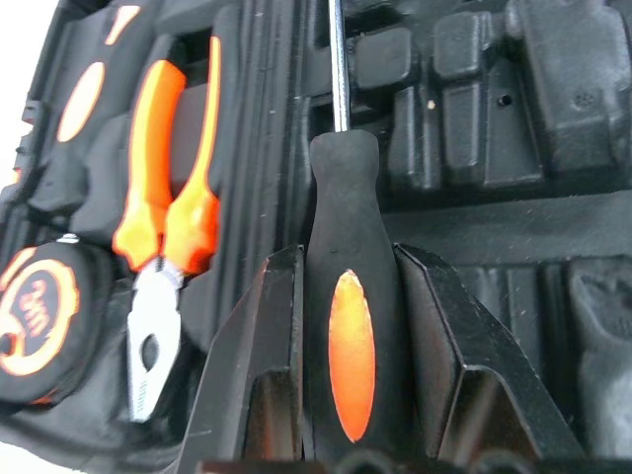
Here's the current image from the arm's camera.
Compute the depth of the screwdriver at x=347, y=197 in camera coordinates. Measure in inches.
3.5 inches

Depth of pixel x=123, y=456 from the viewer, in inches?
4.6 inches

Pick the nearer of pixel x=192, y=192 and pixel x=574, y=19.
pixel x=574, y=19

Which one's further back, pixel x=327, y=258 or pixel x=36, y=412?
pixel x=36, y=412

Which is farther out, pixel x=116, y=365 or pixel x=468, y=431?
pixel x=116, y=365

